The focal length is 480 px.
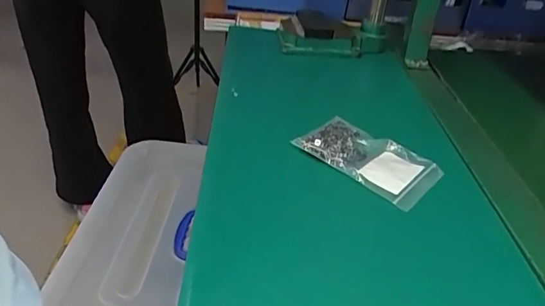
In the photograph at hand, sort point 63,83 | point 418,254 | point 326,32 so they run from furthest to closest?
point 63,83, point 326,32, point 418,254

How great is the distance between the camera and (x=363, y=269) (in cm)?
62.8

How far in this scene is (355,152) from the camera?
1.816ft

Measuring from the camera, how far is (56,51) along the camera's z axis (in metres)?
1.28

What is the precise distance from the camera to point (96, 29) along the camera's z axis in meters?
1.27

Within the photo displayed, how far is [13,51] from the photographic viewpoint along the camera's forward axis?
163.5 cm

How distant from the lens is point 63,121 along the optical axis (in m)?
1.39

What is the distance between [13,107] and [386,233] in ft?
4.97

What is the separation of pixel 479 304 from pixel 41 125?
4.901 ft

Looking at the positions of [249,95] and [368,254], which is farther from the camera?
[249,95]

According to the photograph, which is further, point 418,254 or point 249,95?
point 249,95

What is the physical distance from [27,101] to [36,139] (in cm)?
13.0

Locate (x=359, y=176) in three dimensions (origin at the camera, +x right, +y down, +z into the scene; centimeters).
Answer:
(9.3, 2.5, 51.0)

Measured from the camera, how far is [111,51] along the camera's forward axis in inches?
52.28

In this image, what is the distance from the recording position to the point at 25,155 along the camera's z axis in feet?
5.38

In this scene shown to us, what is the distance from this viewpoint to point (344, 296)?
2.242 ft

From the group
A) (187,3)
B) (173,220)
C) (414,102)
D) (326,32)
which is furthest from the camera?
(187,3)

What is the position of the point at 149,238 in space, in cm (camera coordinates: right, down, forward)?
(-26.3, 18.2, 102.7)

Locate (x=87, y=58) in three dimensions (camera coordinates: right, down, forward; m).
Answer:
(-0.534, -0.273, 1.384)

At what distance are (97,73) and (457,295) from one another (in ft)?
3.92

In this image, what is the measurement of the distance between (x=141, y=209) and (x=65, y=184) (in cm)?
53.9

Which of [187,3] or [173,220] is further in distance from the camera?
[187,3]

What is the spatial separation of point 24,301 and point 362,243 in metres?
0.40
